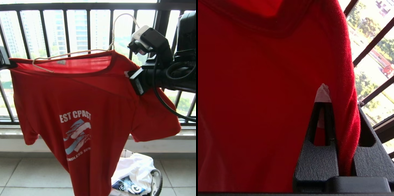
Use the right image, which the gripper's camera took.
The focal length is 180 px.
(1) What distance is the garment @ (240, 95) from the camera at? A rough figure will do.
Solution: 17 centimetres.
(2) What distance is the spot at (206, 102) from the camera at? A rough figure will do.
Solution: 18 centimetres.
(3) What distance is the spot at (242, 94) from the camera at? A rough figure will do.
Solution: 17 centimetres.
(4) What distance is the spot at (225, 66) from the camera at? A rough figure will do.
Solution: 17 centimetres.
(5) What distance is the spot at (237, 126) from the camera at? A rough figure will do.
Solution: 18 centimetres.
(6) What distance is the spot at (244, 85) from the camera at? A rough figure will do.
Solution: 17 centimetres.
